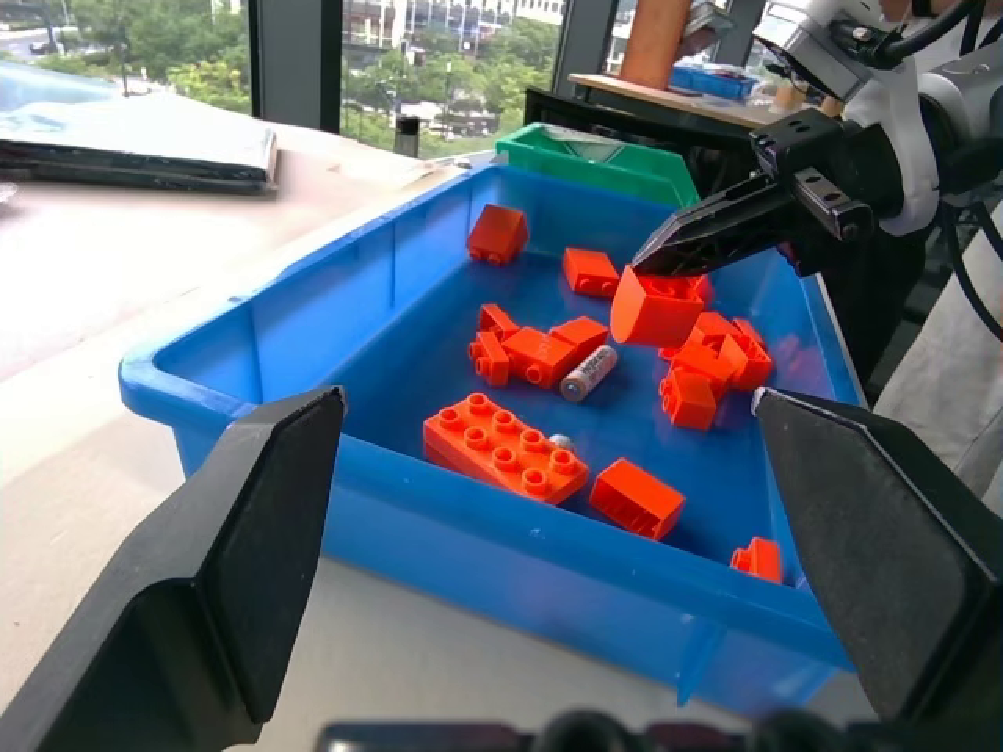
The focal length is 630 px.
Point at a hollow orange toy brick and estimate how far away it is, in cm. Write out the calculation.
Pixel: (655, 306)
Edges: (655, 346), (664, 277)
Apparent span = sqrt((664 - 655)^2 + (346 - 277)^2) = 70 px
True span: about 3.3 cm
Distance = focal length * true span / apparent span = 630 * 3.3 / 70 = 29.7 cm
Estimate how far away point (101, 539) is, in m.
0.196
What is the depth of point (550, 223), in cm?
46.7
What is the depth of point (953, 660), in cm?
6.2
